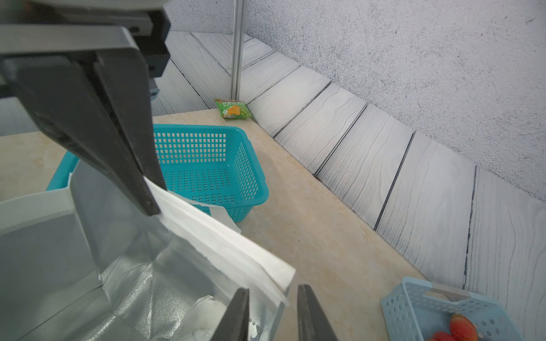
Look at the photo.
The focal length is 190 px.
**Question:** Along the hand's own axes, what displacement gets it to the blue basket at 421,314?
1: left 29.4 cm, then down 29.5 cm, then forward 16.4 cm
2: left 29.4 cm, then up 29.5 cm, then forward 16.4 cm
3: right 29.4 cm, then up 29.5 cm, then forward 16.4 cm
4: right 29.4 cm, then down 29.5 cm, then forward 16.4 cm
**Answer:** 4

